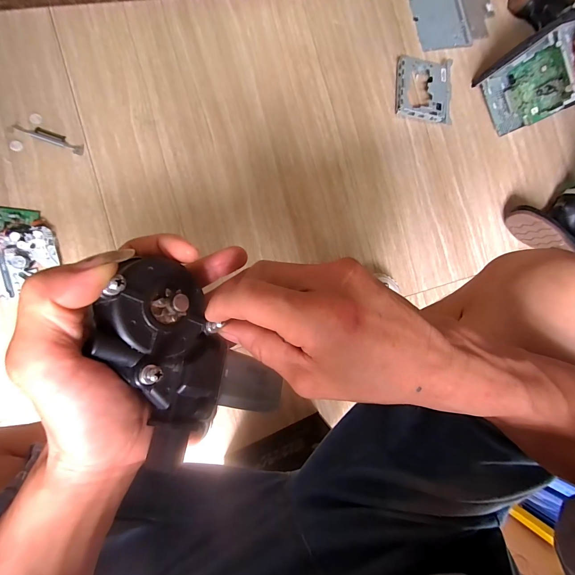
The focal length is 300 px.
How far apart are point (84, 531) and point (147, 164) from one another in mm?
636

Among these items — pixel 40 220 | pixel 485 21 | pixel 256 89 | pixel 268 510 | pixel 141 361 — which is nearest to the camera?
pixel 141 361

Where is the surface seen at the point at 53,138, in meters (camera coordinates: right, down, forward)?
(-0.464, -0.295, 0.594)

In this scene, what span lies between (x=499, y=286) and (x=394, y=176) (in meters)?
0.516

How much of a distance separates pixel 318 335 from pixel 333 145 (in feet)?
2.241

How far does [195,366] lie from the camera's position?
0.172m

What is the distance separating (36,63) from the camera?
60.0 centimetres

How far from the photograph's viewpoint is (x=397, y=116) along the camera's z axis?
729 mm

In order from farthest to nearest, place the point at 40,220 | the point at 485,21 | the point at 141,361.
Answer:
the point at 485,21, the point at 40,220, the point at 141,361

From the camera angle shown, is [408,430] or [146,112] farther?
[146,112]

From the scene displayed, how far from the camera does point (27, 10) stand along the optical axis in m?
0.603

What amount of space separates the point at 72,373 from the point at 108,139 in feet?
2.164

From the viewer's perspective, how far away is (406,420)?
0.350 metres

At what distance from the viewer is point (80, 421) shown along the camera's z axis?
0.130m

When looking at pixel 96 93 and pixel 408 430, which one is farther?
pixel 96 93

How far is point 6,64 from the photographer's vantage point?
58.9cm

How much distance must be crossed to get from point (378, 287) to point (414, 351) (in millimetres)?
40

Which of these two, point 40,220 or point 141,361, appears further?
point 40,220

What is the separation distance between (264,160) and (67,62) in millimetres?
436

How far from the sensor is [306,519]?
0.312 m

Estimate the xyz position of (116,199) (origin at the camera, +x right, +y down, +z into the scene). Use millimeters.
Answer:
(-350, -181, 612)

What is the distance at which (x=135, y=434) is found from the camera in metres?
0.160

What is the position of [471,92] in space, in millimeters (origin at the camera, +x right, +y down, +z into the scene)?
(466, -495, 761)
